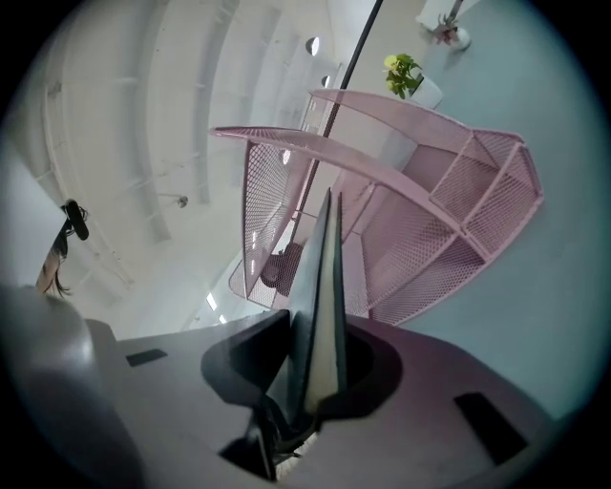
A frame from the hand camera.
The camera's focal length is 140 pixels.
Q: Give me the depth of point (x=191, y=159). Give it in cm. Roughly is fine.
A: approx. 219 centimeters
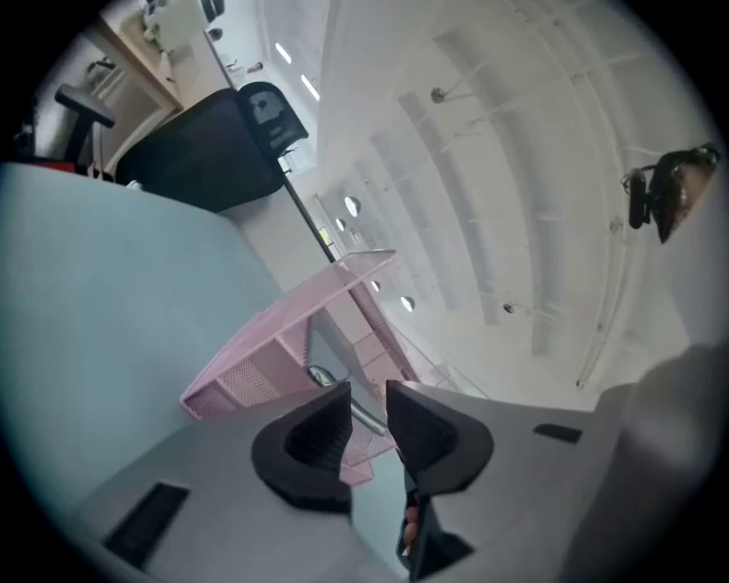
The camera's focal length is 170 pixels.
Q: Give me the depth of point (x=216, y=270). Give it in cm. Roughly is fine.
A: approx. 31 centimeters
